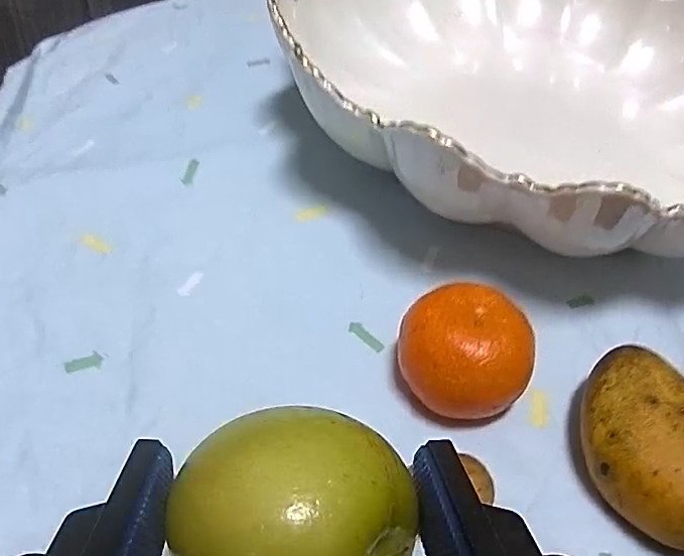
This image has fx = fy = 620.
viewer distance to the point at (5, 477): 17.2 centimeters.
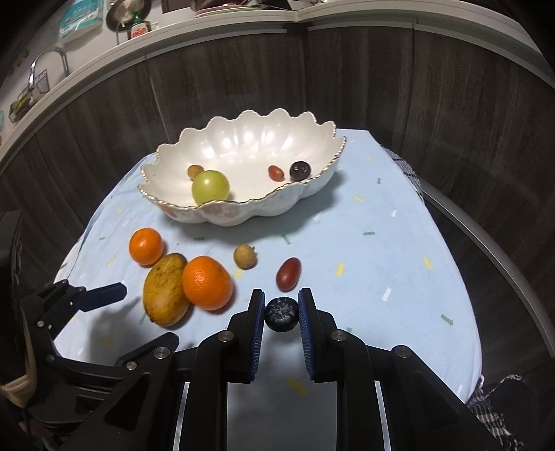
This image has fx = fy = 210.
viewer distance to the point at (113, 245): 24.4 centimeters.
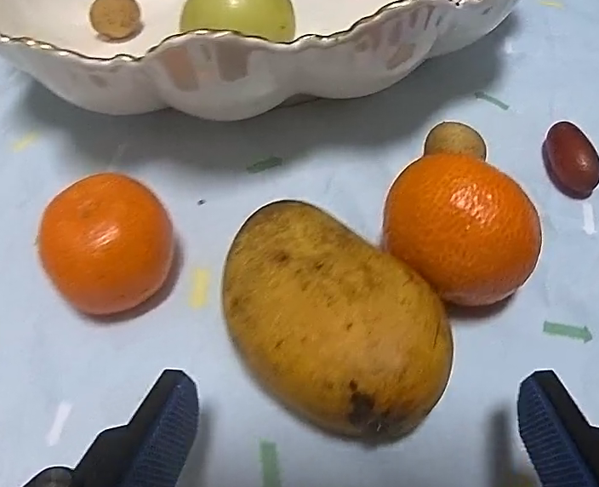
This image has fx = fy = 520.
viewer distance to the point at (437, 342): 11.6 centimeters.
